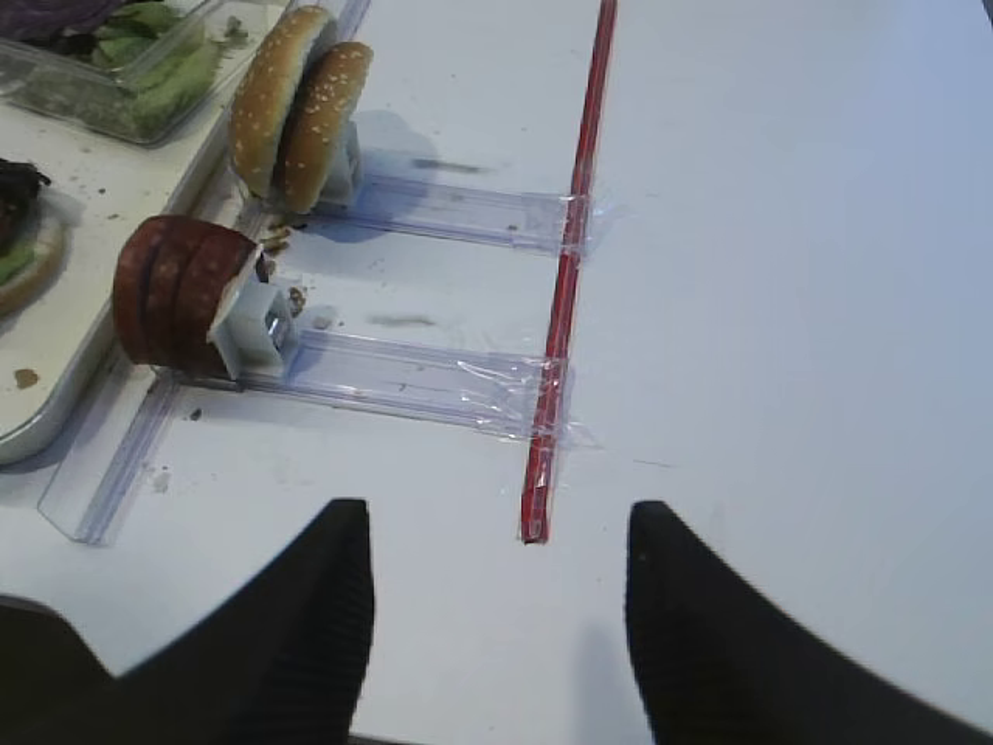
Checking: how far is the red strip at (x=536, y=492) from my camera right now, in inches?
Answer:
12.2 inches
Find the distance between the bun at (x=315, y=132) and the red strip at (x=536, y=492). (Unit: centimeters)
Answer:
17.9 centimeters
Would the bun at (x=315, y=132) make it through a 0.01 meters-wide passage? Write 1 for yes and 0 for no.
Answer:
0
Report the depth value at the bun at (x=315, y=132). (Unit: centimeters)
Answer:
32.6 centimeters
